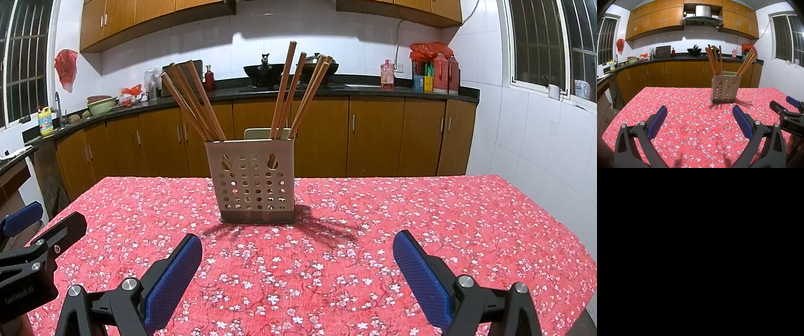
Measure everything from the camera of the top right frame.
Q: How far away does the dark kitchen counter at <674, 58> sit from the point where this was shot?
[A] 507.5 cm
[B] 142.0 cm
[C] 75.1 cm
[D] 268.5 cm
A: B
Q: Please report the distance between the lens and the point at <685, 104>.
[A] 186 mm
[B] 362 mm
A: B
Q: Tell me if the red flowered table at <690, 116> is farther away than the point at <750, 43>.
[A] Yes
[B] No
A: B
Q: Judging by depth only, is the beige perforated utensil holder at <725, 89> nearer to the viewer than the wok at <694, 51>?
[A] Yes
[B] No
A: A
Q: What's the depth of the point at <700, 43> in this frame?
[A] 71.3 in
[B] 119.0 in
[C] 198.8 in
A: A
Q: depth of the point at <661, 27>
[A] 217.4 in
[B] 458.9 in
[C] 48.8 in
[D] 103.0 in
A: C
